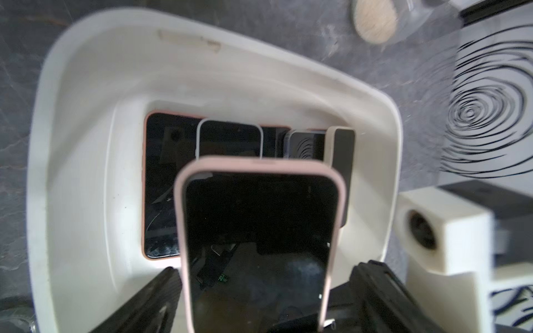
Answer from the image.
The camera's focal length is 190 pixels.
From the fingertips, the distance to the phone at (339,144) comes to 21.2 centimetres.
